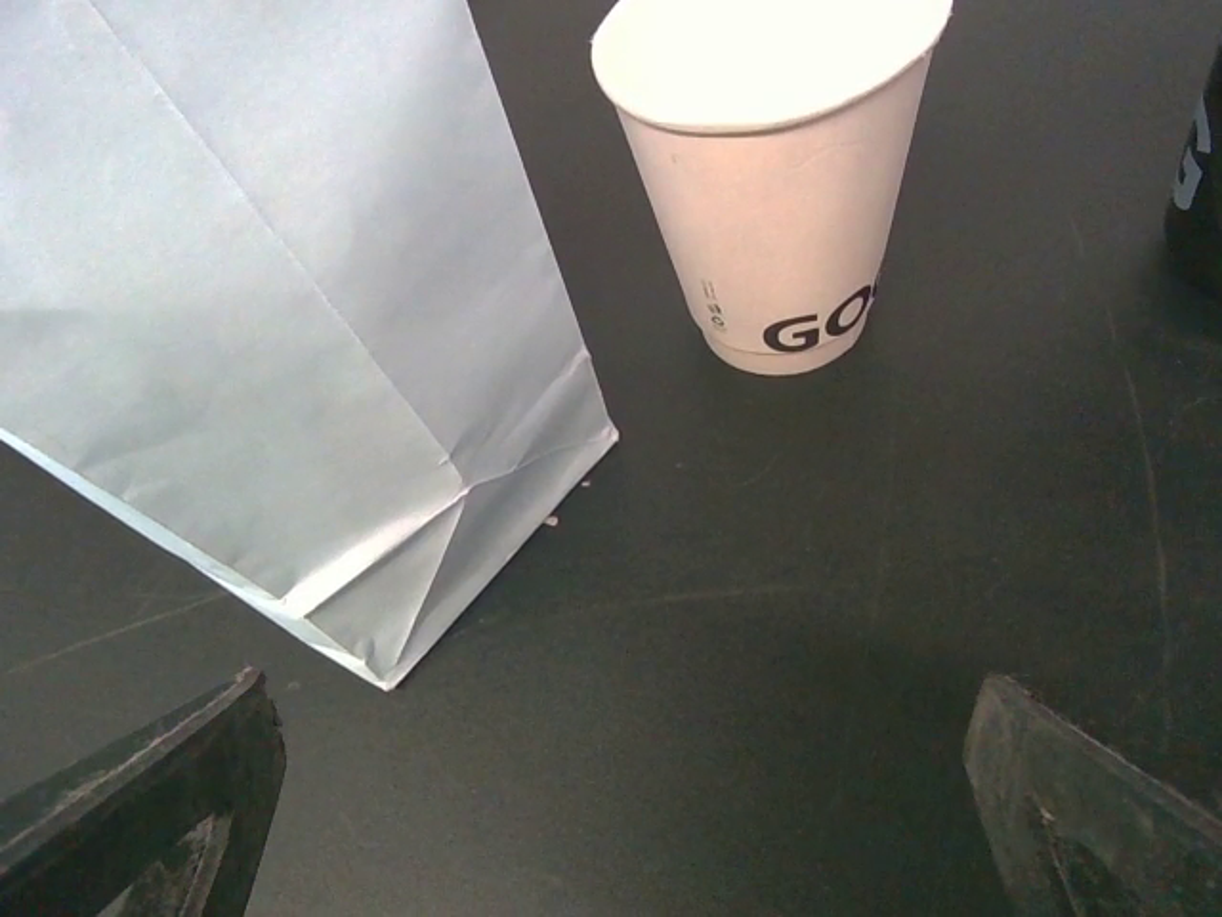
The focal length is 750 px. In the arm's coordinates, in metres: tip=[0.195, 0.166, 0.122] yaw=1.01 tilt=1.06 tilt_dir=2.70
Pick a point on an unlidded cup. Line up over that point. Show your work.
Unlidded cup: pixel (770, 109)
Spot straight below the gripper: (721, 839)
Offset right in the picture ~ 0.034 m
Offset up in the picture ~ 0.134 m
Picture right, in the arm's axes = (cos(yaw), sin(yaw)) = (cos(1.01), sin(1.01)) = (0.532, 0.847)
Picture up, in the arm's axes = (-sin(yaw), cos(yaw)) = (-0.847, 0.532)
Move = offset right * picture right + offset up * picture up = 0.034 * (0.532, 0.847) + 0.134 * (-0.847, 0.532) = (-0.095, 0.100) m
Target = tip + move = (0.195, 0.166) + (-0.095, 0.100) = (0.100, 0.266) m
Length of the move = sqrt((-0.095)**2 + 0.100**2) = 0.138 m
Lined up before moving (within 0.02 m)? 0.138 >= 0.02, so no
